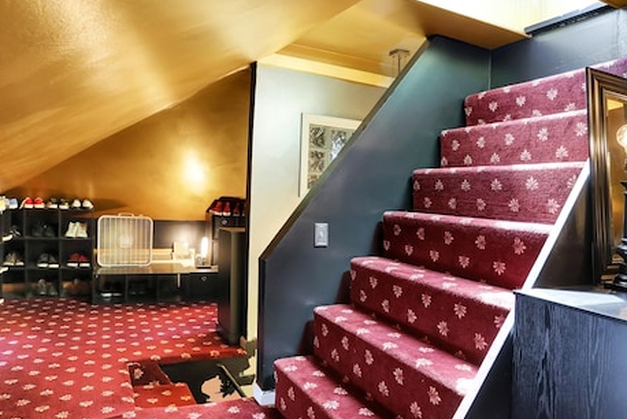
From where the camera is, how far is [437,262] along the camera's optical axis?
7.11ft

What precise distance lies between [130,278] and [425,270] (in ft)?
12.8

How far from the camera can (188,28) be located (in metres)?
1.53

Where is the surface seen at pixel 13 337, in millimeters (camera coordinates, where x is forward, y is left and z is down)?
(3619, 2494, 1058)

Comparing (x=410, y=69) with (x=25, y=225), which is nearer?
(x=410, y=69)

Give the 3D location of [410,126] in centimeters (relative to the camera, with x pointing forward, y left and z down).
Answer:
(271, -61, -53)

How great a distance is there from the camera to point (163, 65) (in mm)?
2007

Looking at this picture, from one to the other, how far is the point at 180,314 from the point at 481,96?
3.56 meters

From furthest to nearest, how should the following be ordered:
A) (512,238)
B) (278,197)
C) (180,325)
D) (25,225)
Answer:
(25,225)
(180,325)
(278,197)
(512,238)

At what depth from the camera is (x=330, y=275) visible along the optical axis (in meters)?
2.50

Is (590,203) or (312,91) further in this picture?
(312,91)

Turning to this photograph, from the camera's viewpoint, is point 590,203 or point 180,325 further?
point 180,325

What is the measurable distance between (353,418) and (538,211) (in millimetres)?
1206

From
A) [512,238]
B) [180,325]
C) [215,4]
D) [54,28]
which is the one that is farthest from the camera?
[180,325]

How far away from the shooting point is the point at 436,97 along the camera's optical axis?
279 cm

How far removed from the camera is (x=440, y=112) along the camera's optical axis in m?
2.81

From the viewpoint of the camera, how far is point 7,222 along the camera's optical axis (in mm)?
4782

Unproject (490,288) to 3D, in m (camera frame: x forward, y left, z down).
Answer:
(1.81, -0.73, 0.32)

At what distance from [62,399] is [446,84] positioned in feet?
9.95

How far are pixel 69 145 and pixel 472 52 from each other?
3.16m

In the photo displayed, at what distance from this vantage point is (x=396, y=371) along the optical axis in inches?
66.9

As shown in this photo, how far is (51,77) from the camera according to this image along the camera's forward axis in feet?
4.70

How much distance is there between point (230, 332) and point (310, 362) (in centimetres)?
142
